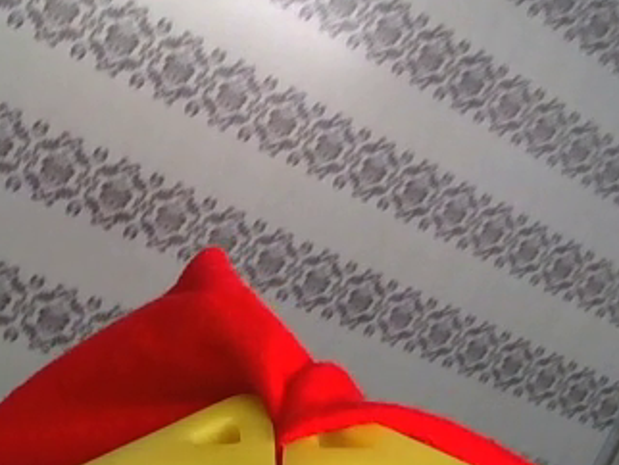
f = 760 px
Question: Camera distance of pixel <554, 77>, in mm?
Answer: About 867 millimeters

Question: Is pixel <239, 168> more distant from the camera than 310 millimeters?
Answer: Yes

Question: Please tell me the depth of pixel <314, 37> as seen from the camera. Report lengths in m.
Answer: About 0.744 meters

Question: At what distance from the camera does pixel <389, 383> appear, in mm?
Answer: About 898 millimeters

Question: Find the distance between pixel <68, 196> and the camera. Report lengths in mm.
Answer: About 697 millimeters

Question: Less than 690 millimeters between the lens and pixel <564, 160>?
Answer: No

